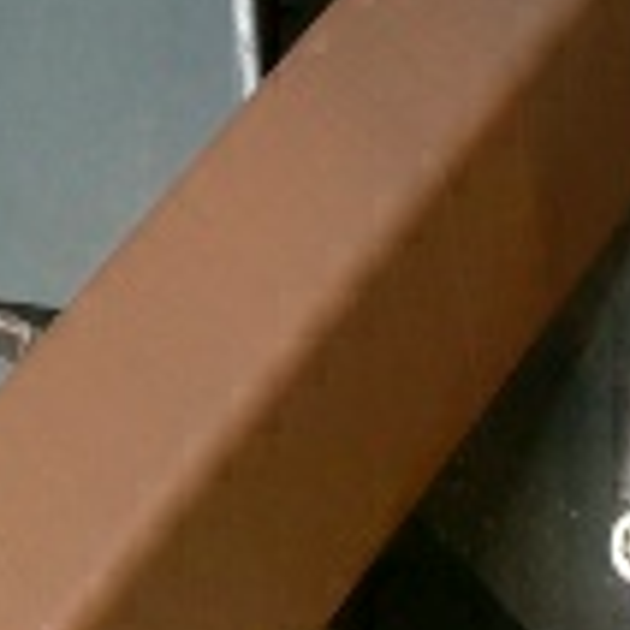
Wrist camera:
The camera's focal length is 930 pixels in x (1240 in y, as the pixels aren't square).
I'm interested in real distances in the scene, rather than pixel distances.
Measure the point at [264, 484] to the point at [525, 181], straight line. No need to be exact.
48 mm

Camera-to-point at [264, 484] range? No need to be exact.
113 mm

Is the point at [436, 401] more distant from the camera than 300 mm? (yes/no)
No

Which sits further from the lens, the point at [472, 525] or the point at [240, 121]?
The point at [472, 525]

